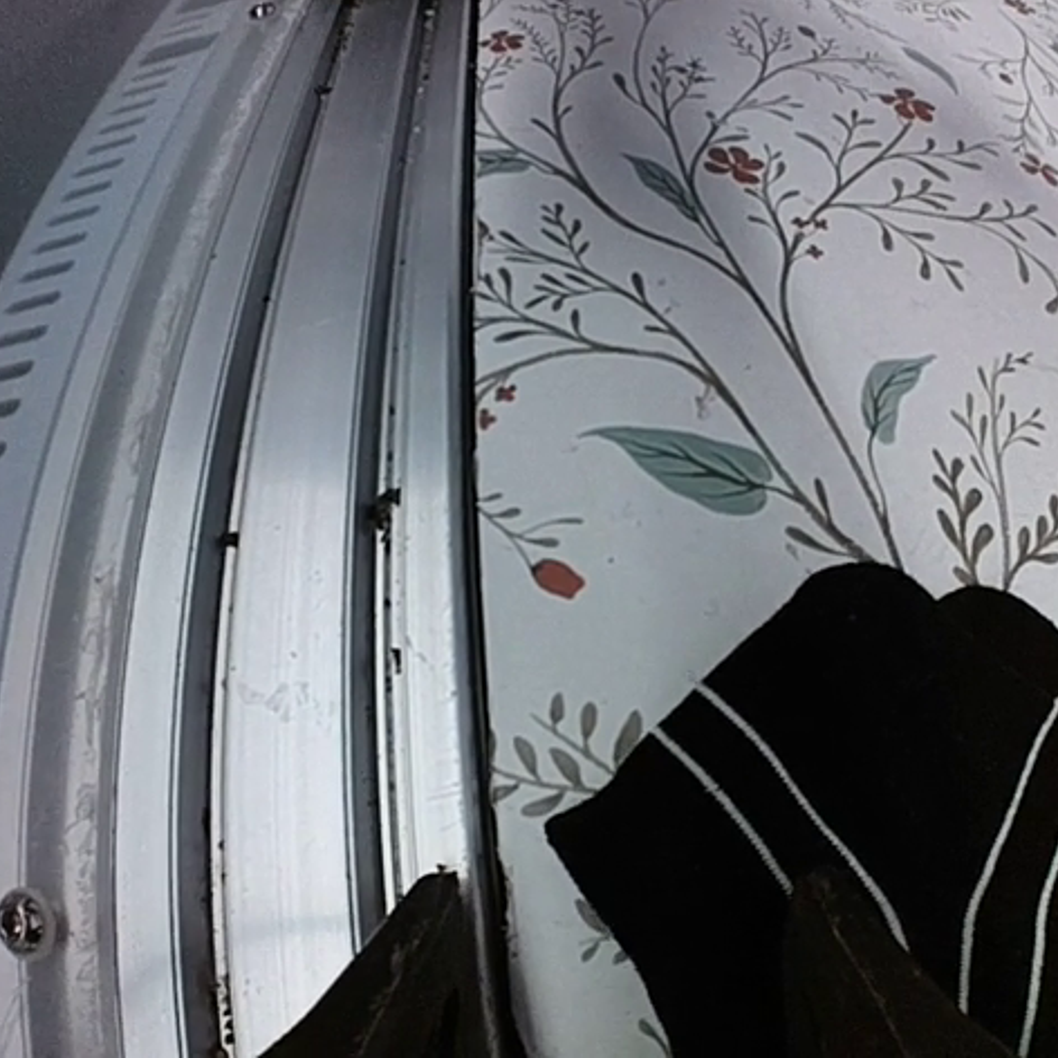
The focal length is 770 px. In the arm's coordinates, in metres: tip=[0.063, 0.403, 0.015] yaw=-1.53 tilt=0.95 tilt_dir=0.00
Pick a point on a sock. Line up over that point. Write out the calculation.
Sock: pixel (1050, 857)
Spot straight below the gripper: (627, 905)
Gap right in the picture ≈ 0.063 m
Gap up in the picture ≈ 0.000 m
Picture right, in the arm's axes = (cos(yaw), sin(yaw)) = (cos(-1.53), sin(-1.53)) = (0.041, -0.999)
Picture up, in the arm's axes = (-sin(yaw), cos(yaw)) = (0.999, 0.041)
Move = gap right × picture right + gap up × picture up = 0.063 × (0.041, -0.999) + 0.000 × (0.999, 0.041) = (0.003, -0.063) m
Goal = tip + move = (0.063, 0.403) + (0.003, -0.063) = (0.066, 0.340) m
Distance to move = √(0.003² + (-0.063)²) = 0.063 m
Lined up before the move (within 0.02 m)? 0.063 ≥ 0.02, so no
